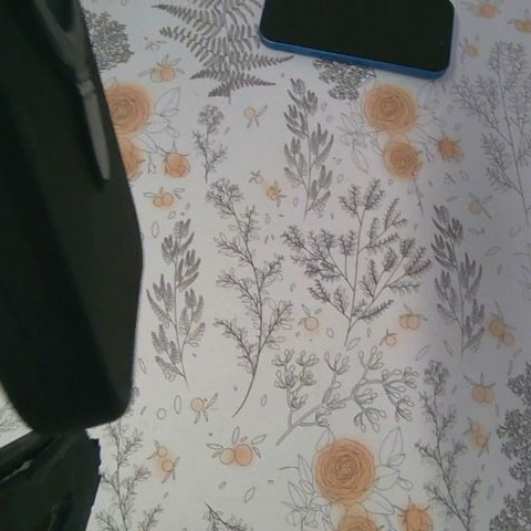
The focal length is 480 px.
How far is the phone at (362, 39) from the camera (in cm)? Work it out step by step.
Actual size ≈ 14.7 cm
Edges: (261, 39), (451, 39)
Apparent size = 451 - 261 = 190 px
Depth = focal length * actual size / apparent size = 480 * 14.7 / 190 = 37.1 cm
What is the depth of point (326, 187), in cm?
34.1
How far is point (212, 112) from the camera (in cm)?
34.4
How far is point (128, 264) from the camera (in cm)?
8.4
